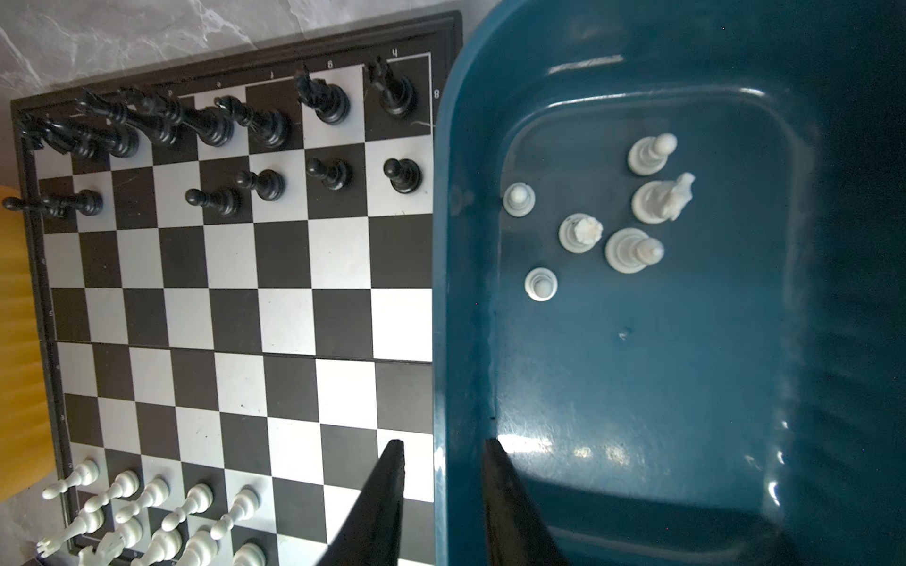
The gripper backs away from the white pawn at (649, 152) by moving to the left.
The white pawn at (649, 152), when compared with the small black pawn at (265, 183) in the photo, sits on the right.
